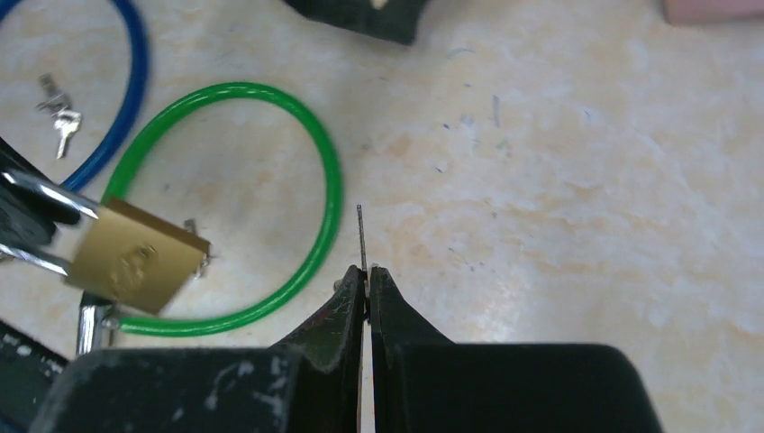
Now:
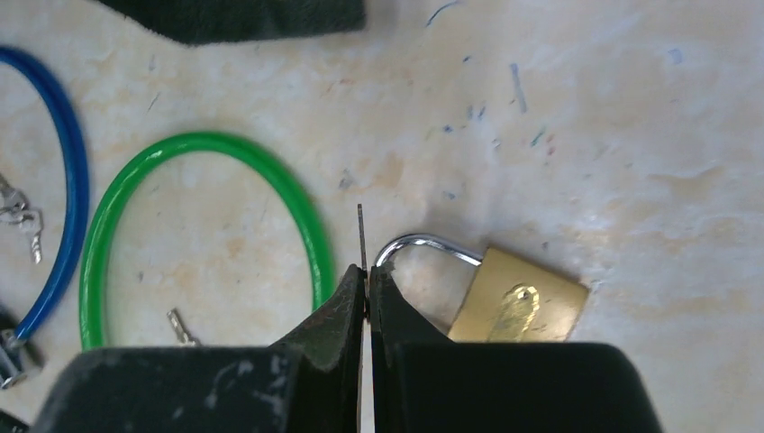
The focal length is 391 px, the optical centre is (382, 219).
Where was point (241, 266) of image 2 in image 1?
[264, 193]
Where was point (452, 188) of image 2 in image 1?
[441, 165]
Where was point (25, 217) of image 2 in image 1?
[64, 116]
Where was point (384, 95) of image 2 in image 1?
[408, 94]
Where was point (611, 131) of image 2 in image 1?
[546, 150]
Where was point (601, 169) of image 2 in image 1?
[537, 172]
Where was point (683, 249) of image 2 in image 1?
[576, 231]
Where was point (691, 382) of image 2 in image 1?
[569, 319]
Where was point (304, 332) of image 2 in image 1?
on the gripper
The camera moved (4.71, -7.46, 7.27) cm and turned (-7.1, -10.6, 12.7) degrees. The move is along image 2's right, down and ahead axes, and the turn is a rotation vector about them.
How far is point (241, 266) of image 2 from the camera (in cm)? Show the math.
In image 1: (264, 193)
Lens distortion: small
Corrected for the turn = (264, 193) rotated by (7.1, 10.6, -12.7) degrees = (330, 164)
Shift in y = 164 - 266 = -102 px
Pixels from centre = 164 - 219 = -55 px
Depth = (focal length · move down - pixels from centre · move ahead) / shift = (391 · (-7.46) - (-55) · 7.27) / (-102) = (-2916.86 - (-399.85)) / (-102) = -2517.01 / (-102) = 24.7 cm
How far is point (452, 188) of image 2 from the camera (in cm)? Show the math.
In image 1: (441, 165)
Lens distortion: small
Corrected for the turn = (441, 165) rotated by (7.1, 10.6, -12.7) degrees = (500, 90)
Shift in y = 90 - 188 = -98 px
Pixels from centre = 90 - 219 = -129 px
Depth = (focal length · move down - pixels from centre · move ahead) / shift = (391 · (-7.46) - (-129) · 7.27) / (-98) = (-2916.86 - (-937.83)) / (-98) = -1979.03 / (-98) = 20.2 cm
